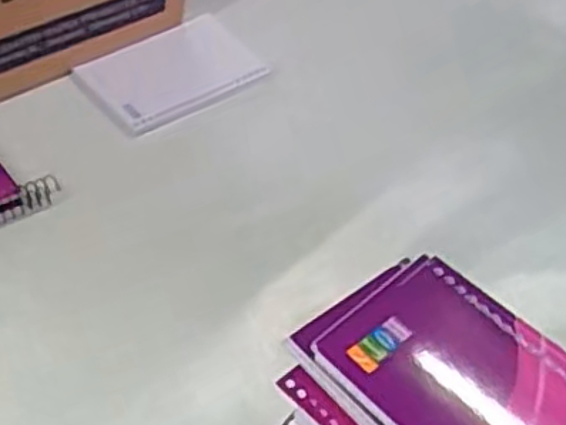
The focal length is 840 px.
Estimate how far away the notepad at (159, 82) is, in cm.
63.0
